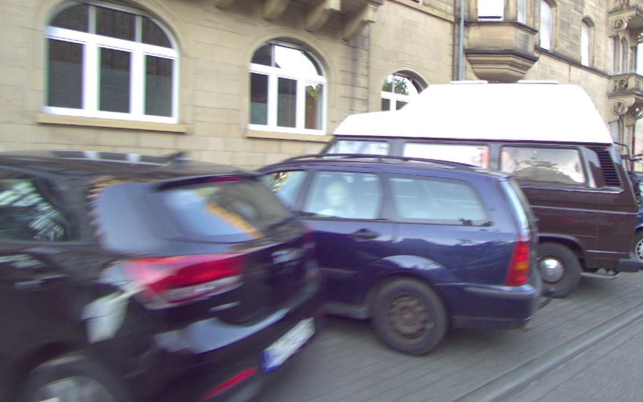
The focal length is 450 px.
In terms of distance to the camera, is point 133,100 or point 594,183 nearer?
point 594,183

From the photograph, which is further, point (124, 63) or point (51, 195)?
point (124, 63)

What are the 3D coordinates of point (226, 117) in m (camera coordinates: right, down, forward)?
(-1.77, -1.51, 8.57)

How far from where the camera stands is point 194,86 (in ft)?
26.8

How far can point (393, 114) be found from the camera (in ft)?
19.7

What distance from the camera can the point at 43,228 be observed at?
2.41 m

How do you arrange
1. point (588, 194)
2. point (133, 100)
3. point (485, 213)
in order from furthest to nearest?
point (133, 100)
point (588, 194)
point (485, 213)

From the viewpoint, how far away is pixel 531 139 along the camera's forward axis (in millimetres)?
5238

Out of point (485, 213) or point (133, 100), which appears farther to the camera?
point (133, 100)

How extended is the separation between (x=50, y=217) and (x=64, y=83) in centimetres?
590

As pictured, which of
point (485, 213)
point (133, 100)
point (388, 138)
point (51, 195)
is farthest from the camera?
point (133, 100)

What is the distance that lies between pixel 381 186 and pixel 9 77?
5868mm

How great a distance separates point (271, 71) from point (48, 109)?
3.98m

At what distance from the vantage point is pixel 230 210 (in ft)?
8.95

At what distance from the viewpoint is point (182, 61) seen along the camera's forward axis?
805 centimetres

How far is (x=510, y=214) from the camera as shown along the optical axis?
10.9 feet

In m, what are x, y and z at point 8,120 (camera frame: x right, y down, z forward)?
(-4.40, -1.11, 6.70)

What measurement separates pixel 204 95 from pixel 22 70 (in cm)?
265

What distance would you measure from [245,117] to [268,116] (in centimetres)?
68

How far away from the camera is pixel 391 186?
3876 mm

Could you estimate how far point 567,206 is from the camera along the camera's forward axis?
502 cm

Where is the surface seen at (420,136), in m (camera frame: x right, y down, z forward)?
(1.29, -0.80, 5.78)

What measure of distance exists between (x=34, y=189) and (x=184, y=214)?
72cm
